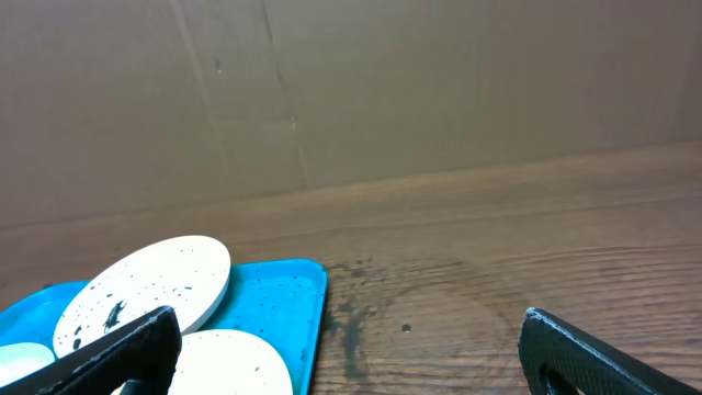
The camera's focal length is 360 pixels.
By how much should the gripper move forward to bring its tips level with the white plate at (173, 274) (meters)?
0.284 m.
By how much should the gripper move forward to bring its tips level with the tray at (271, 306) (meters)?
0.221 m.
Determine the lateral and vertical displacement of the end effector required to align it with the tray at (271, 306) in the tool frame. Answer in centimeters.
Left 8.2 cm, then down 19.1 cm.
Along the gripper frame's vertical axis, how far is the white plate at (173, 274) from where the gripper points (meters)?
Down 0.199 m.
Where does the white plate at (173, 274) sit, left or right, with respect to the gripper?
Left.
